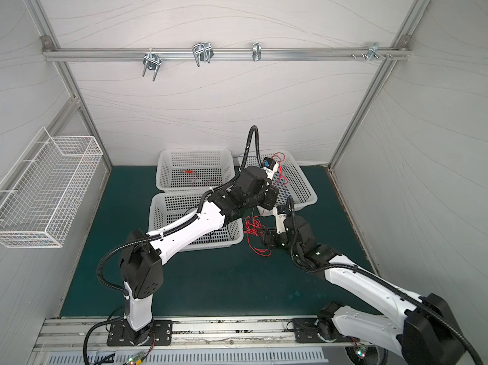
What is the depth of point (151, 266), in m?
0.442
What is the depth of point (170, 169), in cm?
122.0
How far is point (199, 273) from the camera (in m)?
0.906
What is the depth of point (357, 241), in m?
0.977
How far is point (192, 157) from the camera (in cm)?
120.5
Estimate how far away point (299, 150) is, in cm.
119.2
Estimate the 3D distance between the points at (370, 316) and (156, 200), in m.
0.793
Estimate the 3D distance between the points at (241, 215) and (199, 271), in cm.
40.7
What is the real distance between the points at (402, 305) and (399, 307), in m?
0.009
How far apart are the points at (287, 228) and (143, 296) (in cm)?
40.3
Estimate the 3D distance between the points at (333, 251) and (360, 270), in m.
0.079
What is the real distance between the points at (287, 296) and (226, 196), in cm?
48.8
